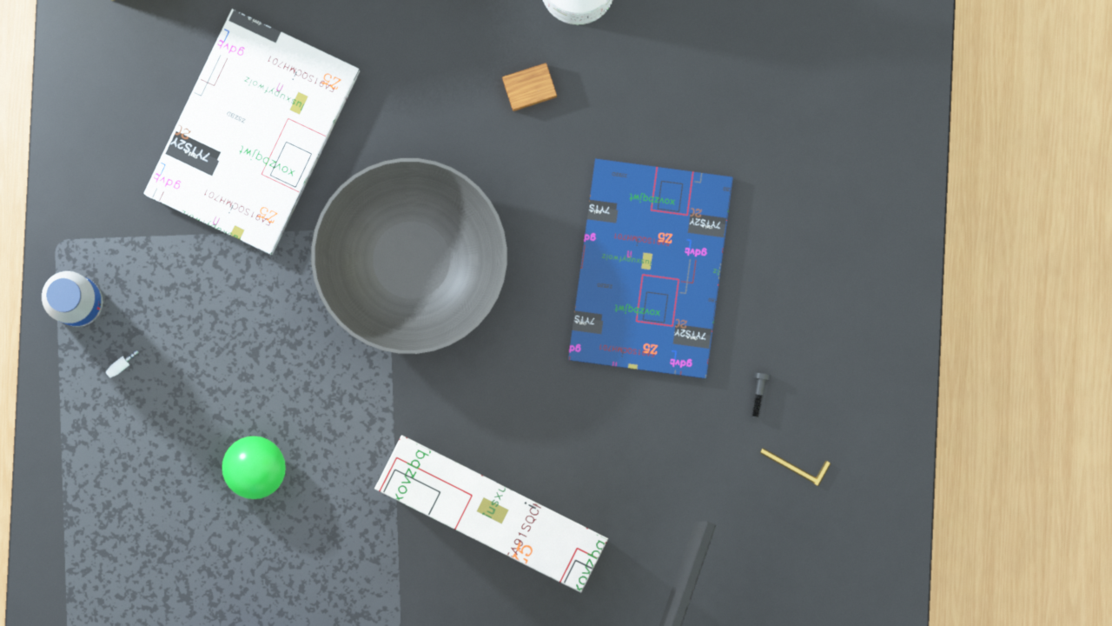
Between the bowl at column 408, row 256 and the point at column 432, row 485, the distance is thirty-seven centimetres.
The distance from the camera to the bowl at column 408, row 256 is four hundred sixty centimetres.
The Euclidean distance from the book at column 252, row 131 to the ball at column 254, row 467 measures thirty-one centimetres.
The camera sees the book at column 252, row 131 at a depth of four hundred fifty-eight centimetres.
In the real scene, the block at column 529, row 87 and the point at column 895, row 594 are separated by fifty-seven centimetres, point to point.
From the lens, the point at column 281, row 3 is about four hundred sixty-two centimetres away.
